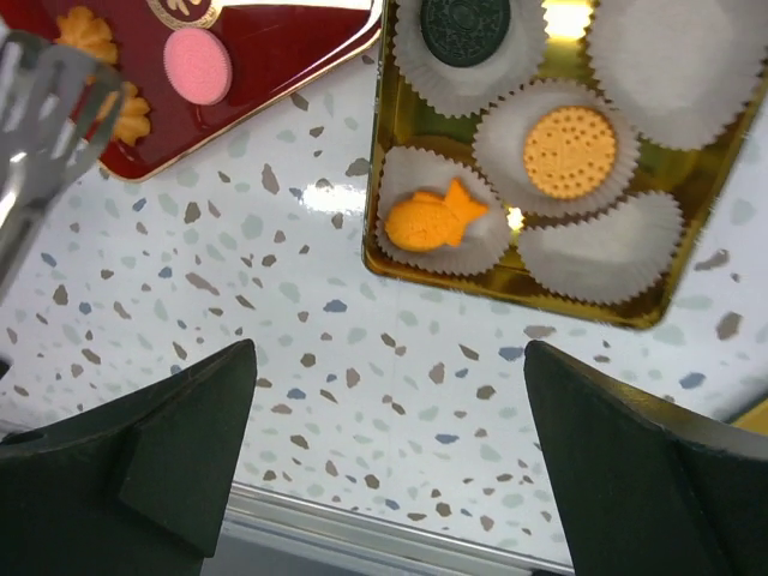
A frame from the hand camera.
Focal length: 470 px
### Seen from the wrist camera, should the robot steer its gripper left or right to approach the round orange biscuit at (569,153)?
Right.

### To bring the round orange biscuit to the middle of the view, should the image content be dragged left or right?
Left.

